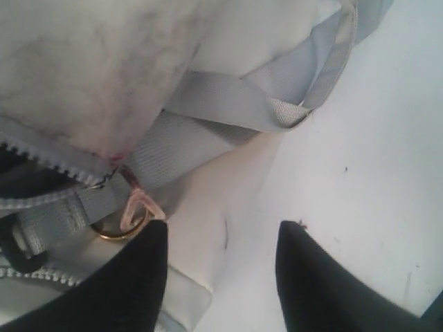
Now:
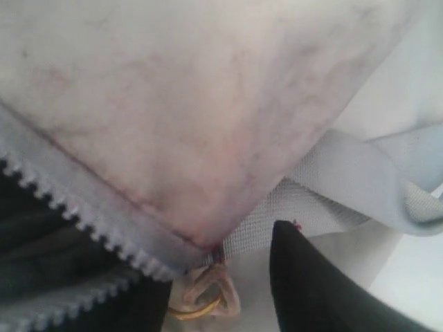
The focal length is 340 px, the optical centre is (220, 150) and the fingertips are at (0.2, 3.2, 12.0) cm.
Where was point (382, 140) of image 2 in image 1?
[253, 72]
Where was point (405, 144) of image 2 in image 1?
[267, 73]
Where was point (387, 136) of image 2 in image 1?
[254, 70]
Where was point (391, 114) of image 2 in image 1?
[254, 52]
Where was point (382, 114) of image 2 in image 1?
[248, 54]
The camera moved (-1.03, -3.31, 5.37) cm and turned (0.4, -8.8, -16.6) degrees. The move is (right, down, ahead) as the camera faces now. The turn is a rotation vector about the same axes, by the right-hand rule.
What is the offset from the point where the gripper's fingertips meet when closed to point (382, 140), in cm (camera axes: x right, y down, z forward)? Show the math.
Match in image 1: (253, 72)
Lens distortion: small
Corrected for the turn = (253, 72) rotated by (-0.4, 8.8, 16.6) degrees = (328, 93)
Disparity in x = 328 − 382 = -54 px
Pixels from centre = 328 − 220 = 108 px
Depth = (focal length × move right − pixels from centre × move ahead) ÷ disparity = (340 × (-1.03) − 108 × 5.37) ÷ (-54) = (-350.2 − 579.96) ÷ (-54) = -930.16 ÷ (-54) = 17.2 cm
Right of the camera = (x − centre x) × depth ÷ focal length = (382 − 220) × 17.2 ÷ 340 = 8.2 cm
Down from the camera = (y − centre y) × depth ÷ focal length = (140 − 150) × 17.2 ÷ 340 = -0.5 cm
From the fingertips = (right, down, depth) − fingertips = (8.2, -0.5, 17.2) − (0.2, 3.2, 12.0) = (8.0, -3.7, 5.2) cm
Between the fingers? no
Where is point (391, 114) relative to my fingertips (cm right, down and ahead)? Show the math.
Match in image 1: (254, 52)
Lens distortion: small
Corrected for the turn = (254, 52) rotated by (-0.4, 8.8, 16.6) degrees = (335, 73)
Disparity in x = 335 − 391 = -56 px
Pixels from centre = 335 − 220 = 115 px
Depth = (focal length × move right − pixels from centre × move ahead) ÷ disparity = (340 × (-1.03) − 115 × 5.37) ÷ (-56) = (-350.2 − 617.55) ÷ (-56) = -967.75 ÷ (-56) = 17.3 cm
Right of the camera = (x − centre x) × depth ÷ focal length = (391 − 220) × 17.3 ÷ 340 = 8.7 cm
Down from the camera = (y − centre y) × depth ÷ focal length = (114 − 150) × 17.3 ÷ 340 = -1.8 cm
From the fingertips = (right, down, depth) − fingertips = (8.7, -1.8, 17.3) − (0.2, 3.2, 12.0) = (8.5, -5.0, 5.3) cm
Between the fingers? no
